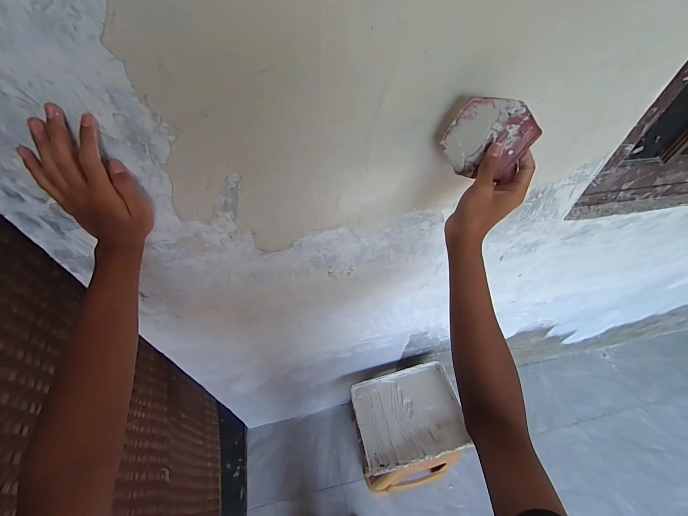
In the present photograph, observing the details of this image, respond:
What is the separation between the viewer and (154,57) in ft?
0.899

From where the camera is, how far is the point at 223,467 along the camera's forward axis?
1310 millimetres

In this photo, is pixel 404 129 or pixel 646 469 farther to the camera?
pixel 646 469

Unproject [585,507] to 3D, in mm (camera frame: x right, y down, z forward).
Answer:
(948, 981, 1143)

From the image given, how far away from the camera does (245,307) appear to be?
0.642 meters

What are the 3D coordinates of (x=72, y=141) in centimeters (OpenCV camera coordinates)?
(-28.3, -12.2, 30.3)

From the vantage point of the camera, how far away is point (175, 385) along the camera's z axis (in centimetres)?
102.9

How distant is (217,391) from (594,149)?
115.0 cm

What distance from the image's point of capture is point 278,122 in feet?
1.111

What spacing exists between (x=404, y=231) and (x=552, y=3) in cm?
33.8

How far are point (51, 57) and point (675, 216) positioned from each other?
1.112 meters

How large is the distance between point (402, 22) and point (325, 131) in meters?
0.134

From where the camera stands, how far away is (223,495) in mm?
1253

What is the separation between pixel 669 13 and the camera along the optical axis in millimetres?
337

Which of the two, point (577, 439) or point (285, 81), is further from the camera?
point (577, 439)

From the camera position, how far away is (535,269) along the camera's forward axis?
747mm

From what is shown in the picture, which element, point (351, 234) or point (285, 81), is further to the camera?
point (351, 234)

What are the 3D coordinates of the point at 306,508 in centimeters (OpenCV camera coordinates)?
(-15.2, 101.0, 117.3)

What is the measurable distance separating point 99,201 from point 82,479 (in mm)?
283

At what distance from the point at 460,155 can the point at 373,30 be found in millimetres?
179

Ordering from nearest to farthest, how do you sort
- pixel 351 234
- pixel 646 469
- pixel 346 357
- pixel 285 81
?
pixel 285 81 < pixel 351 234 < pixel 346 357 < pixel 646 469

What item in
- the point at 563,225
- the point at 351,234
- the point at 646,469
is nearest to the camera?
the point at 351,234

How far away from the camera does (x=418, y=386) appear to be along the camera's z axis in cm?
104.2
